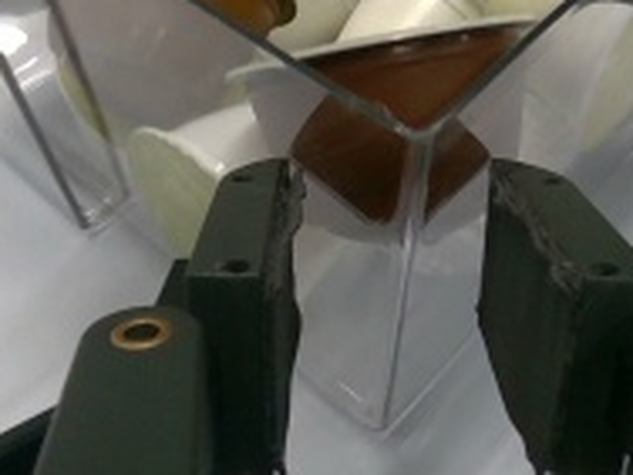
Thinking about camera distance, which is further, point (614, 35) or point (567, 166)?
point (567, 166)

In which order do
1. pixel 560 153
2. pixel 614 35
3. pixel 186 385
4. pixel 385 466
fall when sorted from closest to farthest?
pixel 186 385
pixel 614 35
pixel 560 153
pixel 385 466

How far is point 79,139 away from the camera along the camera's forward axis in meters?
0.172

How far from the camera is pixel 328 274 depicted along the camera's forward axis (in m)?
0.123

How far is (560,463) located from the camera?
0.266 feet

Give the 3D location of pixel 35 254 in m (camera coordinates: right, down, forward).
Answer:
(-0.076, 0.005, 0.200)

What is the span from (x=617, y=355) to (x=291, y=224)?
4.2cm

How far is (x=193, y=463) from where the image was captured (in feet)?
0.186

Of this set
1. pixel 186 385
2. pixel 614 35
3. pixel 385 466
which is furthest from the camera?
pixel 385 466

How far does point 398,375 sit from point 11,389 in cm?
9.6

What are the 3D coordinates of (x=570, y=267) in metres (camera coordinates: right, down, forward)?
(0.027, 0.003, 0.076)

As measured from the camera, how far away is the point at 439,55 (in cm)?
12.3

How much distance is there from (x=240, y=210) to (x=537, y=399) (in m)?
0.042

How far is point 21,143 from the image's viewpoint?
20.1cm

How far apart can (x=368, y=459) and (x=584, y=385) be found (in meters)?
0.094

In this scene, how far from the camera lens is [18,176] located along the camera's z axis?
8.52 inches

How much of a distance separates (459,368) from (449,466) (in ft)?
0.079

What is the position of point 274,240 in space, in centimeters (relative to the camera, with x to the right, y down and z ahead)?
(-0.5, 0.0, 8.5)

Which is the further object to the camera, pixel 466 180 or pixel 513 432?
pixel 513 432

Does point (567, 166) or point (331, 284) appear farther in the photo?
point (567, 166)

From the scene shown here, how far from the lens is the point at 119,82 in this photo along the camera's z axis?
0.137 meters

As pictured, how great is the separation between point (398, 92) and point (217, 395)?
0.221 ft

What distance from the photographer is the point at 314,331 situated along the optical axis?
0.149m
